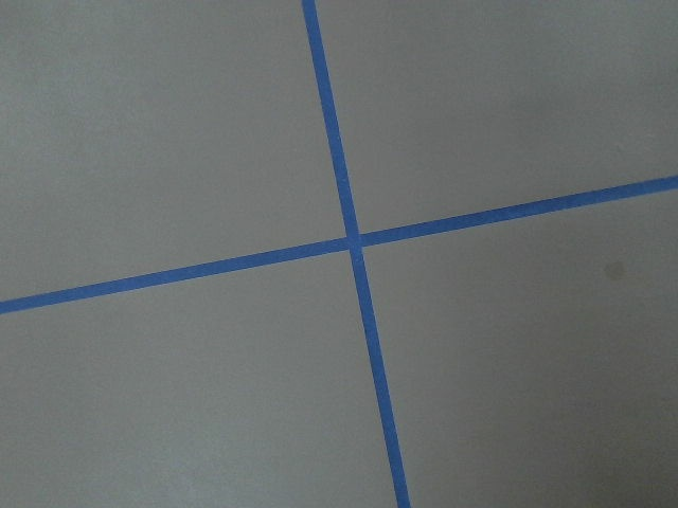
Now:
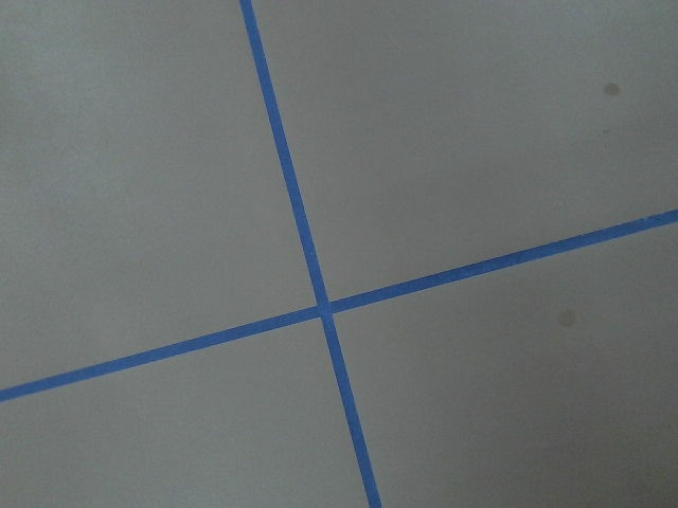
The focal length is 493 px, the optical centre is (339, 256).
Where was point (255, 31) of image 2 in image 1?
out of view
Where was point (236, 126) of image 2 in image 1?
out of view
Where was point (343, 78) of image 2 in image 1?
out of view
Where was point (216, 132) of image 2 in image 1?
out of view
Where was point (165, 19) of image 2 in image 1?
out of view
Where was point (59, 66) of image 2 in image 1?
out of view
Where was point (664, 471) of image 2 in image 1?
out of view
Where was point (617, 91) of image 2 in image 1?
out of view
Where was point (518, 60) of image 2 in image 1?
out of view
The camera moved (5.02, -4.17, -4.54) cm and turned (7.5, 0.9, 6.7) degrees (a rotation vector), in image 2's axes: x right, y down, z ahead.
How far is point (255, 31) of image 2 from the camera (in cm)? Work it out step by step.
In image 1: out of view, so can't triangulate
Estimated depth ≈ 42.5 cm
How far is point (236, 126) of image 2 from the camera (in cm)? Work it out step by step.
In image 1: out of view, so can't triangulate
Estimated depth ≈ 43.2 cm
